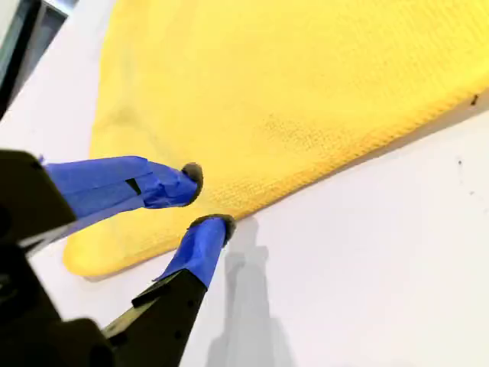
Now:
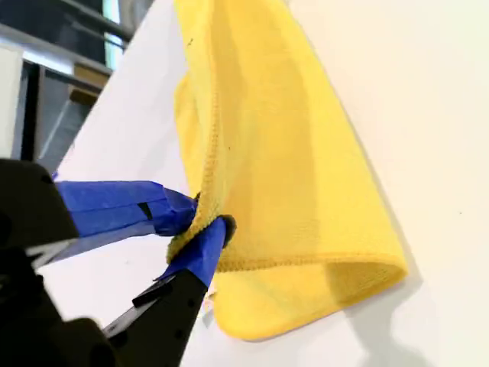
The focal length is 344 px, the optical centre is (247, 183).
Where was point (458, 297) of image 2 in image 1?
[298, 199]
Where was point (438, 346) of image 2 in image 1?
[265, 256]
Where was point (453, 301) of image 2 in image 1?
[291, 204]
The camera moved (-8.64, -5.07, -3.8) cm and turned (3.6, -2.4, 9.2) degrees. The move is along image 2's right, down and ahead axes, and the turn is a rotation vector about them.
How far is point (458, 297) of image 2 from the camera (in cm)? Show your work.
Same point in image 1: (298, 199)
Lens distortion: small
Corrected for the turn = (298, 199) rotated by (-3.6, 2.4, -9.2) degrees = (317, 211)
Parallax in x = 317 - 458 = -141 px
Pixels from centre = 317 - 247 = 70 px
Depth = (focal length * move right - pixels from centre * move ahead) / parallax = (344 * (-8.64) - 70 * (-3.8)) / (-141) = (-2972.16 - (-266)) / (-141) = -2706.16 / (-141) = 19.2 cm
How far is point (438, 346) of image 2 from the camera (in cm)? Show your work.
Same point in image 1: (265, 256)
Lens distortion: small
Corrected for the turn = (265, 256) rotated by (-3.6, 2.4, -9.2) degrees = (293, 274)
Parallax in x = 293 - 438 = -145 px
Pixels from centre = 293 - 247 = 46 px
Depth = (focal length * move right - pixels from centre * move ahead) / parallax = (344 * (-8.64) - 46 * (-3.8)) / (-145) = (-2972.16 - (-174.8)) / (-145) = -2797.36 / (-145) = 19.3 cm
